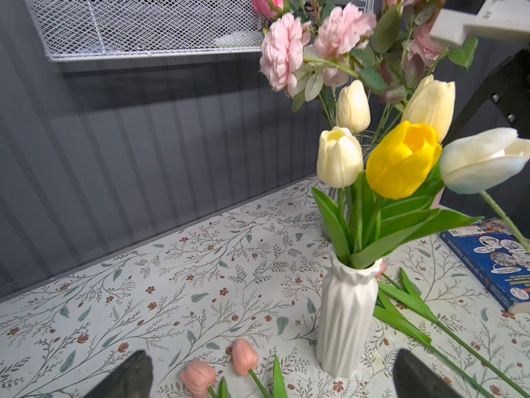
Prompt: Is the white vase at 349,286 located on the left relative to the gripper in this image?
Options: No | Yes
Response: No

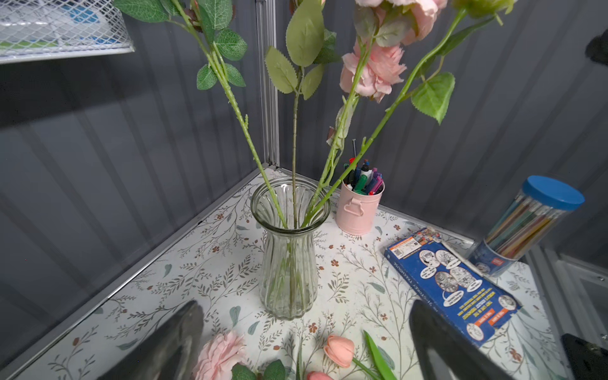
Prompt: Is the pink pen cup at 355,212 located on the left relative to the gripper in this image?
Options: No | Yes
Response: No

